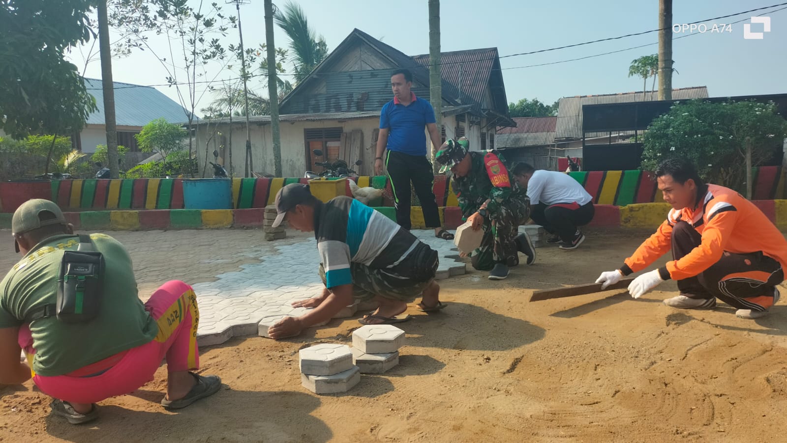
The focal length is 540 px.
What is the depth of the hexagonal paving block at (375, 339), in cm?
305.9
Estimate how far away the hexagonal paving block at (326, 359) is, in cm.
279.5
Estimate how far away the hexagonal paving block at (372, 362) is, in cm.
297.5
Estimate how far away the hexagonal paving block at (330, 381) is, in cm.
275.6
